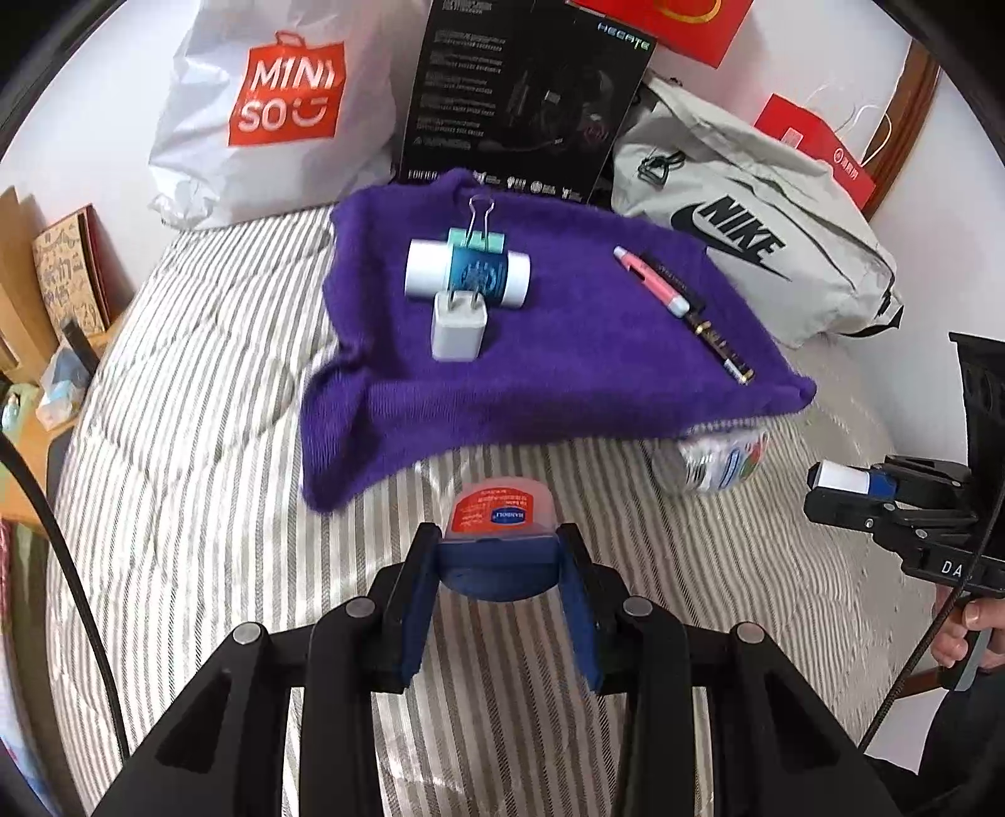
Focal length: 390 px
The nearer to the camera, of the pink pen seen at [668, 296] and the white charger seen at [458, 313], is the white charger.
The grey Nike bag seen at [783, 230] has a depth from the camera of 10.8 inches.
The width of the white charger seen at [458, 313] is 1.1 inches.
